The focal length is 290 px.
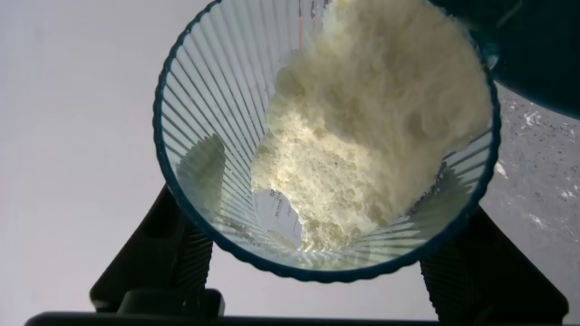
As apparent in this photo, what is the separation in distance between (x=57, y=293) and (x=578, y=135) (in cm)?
71.8

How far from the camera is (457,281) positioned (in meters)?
0.082

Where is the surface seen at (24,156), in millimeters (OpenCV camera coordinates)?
(-380, -8, 425)

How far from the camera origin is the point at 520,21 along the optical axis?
12.5cm

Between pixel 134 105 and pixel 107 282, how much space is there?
402 mm

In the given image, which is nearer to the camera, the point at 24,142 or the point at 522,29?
the point at 522,29

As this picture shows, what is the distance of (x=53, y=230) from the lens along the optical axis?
18.26 inches

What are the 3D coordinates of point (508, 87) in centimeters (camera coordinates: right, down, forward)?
(10.1, -3.4, 13.0)

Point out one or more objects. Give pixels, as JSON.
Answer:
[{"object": "white powder", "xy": [372, 136]}]

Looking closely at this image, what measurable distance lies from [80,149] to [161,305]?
461mm

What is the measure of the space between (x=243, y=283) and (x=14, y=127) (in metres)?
0.414

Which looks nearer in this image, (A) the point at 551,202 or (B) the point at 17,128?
(A) the point at 551,202

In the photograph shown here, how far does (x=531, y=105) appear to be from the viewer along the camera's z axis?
0.237m

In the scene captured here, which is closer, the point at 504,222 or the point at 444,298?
the point at 444,298

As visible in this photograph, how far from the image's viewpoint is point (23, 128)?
1.356 ft

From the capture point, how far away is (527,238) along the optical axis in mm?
434

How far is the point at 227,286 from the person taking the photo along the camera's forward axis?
0.494 meters

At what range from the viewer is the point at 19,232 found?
457 millimetres
